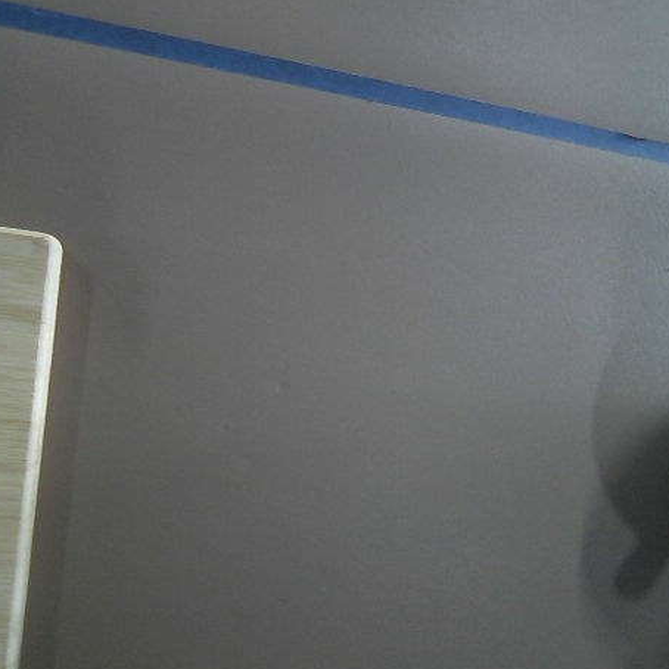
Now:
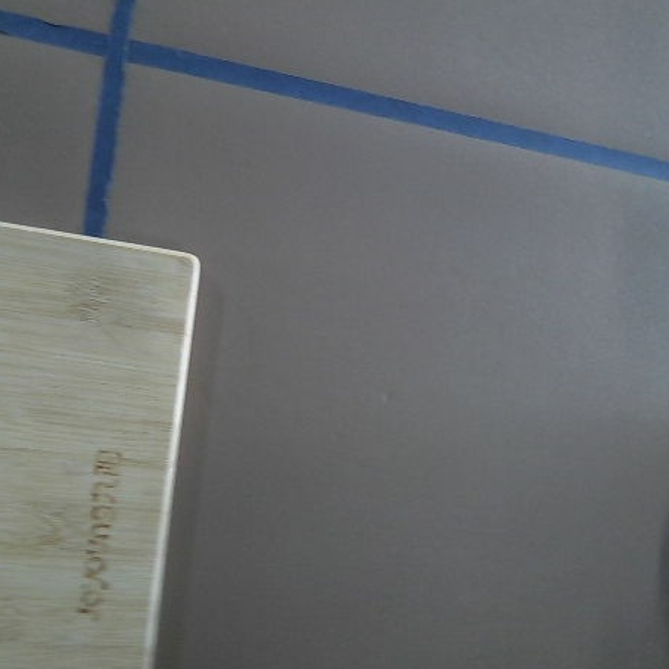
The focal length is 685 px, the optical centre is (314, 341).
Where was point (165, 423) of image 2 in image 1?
[22, 422]
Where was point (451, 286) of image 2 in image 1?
[349, 264]
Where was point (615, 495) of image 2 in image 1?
[533, 485]
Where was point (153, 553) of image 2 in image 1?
[14, 564]
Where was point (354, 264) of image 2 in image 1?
[239, 242]
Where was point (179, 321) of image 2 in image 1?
[34, 309]
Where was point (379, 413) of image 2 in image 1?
[271, 404]
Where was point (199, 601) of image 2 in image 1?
[74, 613]
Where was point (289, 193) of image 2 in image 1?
[164, 165]
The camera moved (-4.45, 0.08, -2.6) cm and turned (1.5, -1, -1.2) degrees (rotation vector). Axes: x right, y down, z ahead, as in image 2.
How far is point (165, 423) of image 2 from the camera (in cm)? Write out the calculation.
Match in image 1: (22, 422)
Lens distortion: small
With the camera's turn undone = (22, 422) rotated by (-1.5, 1, 1.2) degrees = (33, 434)
Disparity in x = 33 - 165 = -132 px
Pixels from centre = 33 - 314 = -281 px
Depth = (focal length × move right - pixels from centre × move ahead) / disparity = (685 × (-4.45) - (-281) × (-2.6)) / (-132) = (-3048.25 - 730.6) / (-132) = -3778.85 / (-132) = 28.6 cm
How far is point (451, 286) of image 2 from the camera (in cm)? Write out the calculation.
Match in image 1: (349, 264)
Lens distortion: small
With the camera's turn undone = (349, 264) rotated by (-1.5, 1, 1.2) degrees = (362, 283)
Disparity in x = 362 - 451 = -89 px
Pixels from centre = 362 - 314 = 48 px
Depth = (focal length × move right - pixels from centre × move ahead) / disparity = (685 × (-4.45) - 48 × (-2.6)) / (-89) = (-3048.25 - (-124.8)) / (-89) = -2923.45 / (-89) = 32.8 cm
